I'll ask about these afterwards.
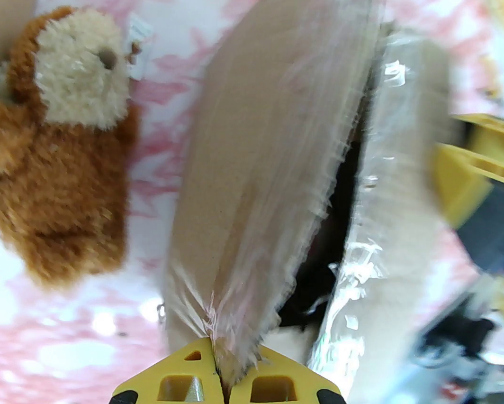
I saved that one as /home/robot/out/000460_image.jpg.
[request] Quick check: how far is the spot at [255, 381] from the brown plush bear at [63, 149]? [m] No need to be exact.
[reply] 0.16 meters
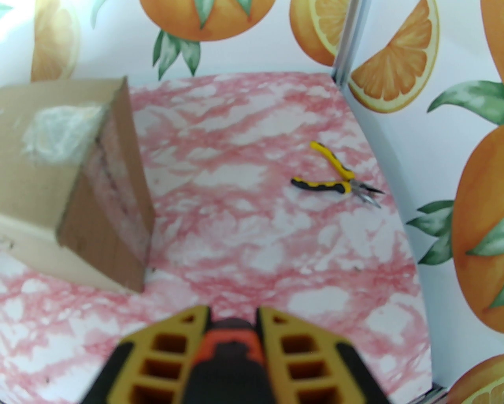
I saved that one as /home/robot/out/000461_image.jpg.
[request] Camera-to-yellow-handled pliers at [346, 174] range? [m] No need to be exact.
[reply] 0.39 meters
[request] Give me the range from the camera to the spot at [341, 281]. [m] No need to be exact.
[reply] 0.32 meters
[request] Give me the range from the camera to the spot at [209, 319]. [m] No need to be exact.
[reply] 0.08 meters
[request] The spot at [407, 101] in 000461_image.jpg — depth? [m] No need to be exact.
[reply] 0.37 meters
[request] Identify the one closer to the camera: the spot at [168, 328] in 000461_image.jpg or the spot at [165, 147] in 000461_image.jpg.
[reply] The spot at [168, 328] in 000461_image.jpg
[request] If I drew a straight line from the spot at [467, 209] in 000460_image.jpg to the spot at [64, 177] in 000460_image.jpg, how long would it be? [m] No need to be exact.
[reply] 0.21 meters
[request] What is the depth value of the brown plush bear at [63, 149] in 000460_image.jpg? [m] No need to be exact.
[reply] 0.15 meters
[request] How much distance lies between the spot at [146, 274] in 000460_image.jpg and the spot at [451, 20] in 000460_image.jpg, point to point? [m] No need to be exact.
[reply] 0.60 meters
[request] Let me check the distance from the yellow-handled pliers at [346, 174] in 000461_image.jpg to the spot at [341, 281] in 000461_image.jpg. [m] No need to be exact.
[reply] 0.17 meters
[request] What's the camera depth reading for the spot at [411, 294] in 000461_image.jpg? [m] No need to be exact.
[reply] 0.30 meters
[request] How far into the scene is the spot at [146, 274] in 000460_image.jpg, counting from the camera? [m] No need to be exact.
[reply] 0.27 meters
